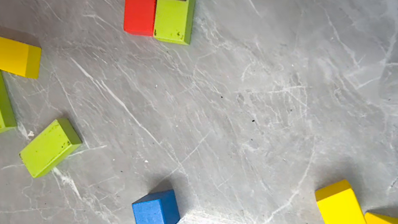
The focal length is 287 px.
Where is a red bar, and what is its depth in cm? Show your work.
Pixel: (141, 13)
Endpoints: (124, 13), (155, 15)
Apparent size = √((155 − 124)² + (15 − 13)²) = 31 px
Real size ≈ 2.9 cm
Depth = focal length × real size ÷ apparent size = 287 × 2.9 ÷ 31 = 26.8 cm
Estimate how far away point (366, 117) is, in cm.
24.2
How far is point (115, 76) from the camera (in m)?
0.283
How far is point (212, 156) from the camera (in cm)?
27.2
